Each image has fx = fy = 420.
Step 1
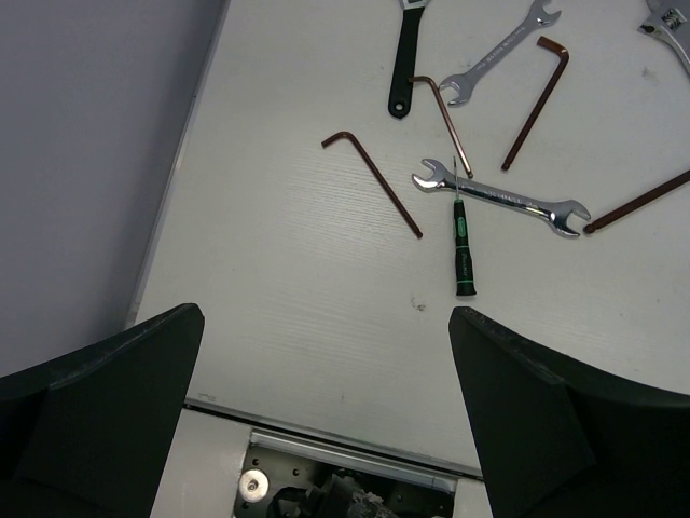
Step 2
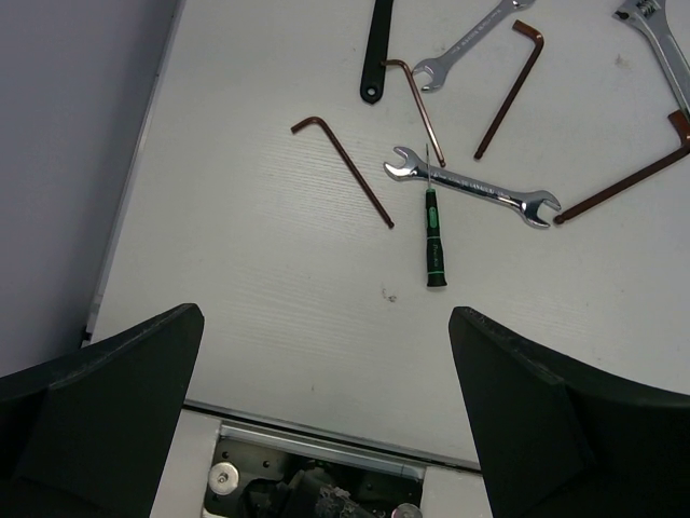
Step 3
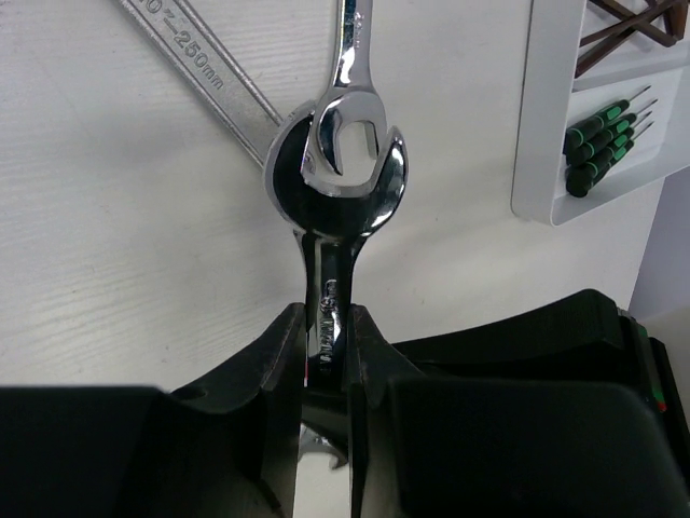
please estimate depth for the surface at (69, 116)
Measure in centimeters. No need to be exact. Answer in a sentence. The distance between the lens and the surface at (69, 116) is 17 centimetres.
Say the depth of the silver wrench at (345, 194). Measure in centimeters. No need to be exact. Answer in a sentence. The silver wrench at (345, 194) has a depth from the camera of 12 centimetres.
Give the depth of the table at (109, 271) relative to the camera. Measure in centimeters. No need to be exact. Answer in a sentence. The table at (109, 271) is at a depth of 20 centimetres.
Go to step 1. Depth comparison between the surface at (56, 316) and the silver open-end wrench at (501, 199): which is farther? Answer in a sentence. Comparing the silver open-end wrench at (501, 199) and the surface at (56, 316), the more distant object is the silver open-end wrench at (501, 199).
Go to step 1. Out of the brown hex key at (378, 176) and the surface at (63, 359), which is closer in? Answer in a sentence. The nearer to the camera, of the brown hex key at (378, 176) and the surface at (63, 359), is the surface at (63, 359).
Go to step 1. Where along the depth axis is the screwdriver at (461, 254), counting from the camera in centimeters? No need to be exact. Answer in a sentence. In camera coordinates, the screwdriver at (461, 254) has a depth of 42 centimetres.
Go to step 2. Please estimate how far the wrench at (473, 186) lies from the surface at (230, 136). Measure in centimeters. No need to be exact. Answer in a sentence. Going straight from the wrench at (473, 186) to the surface at (230, 136) covers 26 centimetres.
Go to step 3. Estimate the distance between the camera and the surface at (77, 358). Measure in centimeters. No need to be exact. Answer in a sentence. Relative to the camera, the surface at (77, 358) sits at a depth of 20 centimetres.
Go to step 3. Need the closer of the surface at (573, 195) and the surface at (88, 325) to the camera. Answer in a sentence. Of the surface at (573, 195) and the surface at (88, 325), nearest the camera position is the surface at (88, 325).
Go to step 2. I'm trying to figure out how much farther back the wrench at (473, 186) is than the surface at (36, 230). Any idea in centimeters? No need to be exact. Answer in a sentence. Behind the surface at (36, 230), at a greater camera distance, sits the wrench at (473, 186), by 7 centimetres.
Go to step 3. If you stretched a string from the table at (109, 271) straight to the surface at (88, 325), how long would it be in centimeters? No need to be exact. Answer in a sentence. The straight-line distance between the table at (109, 271) and the surface at (88, 325) is 3 centimetres.
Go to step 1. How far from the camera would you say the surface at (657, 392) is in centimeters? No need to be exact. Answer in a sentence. The image puts the surface at (657, 392) at a depth of 7 centimetres.
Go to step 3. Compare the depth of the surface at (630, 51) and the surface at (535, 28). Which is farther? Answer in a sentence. Of the surface at (630, 51) and the surface at (535, 28), the one with the larger depth is the surface at (630, 51).
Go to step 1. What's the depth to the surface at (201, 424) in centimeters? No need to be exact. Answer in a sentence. In camera coordinates, the surface at (201, 424) has a depth of 41 centimetres.
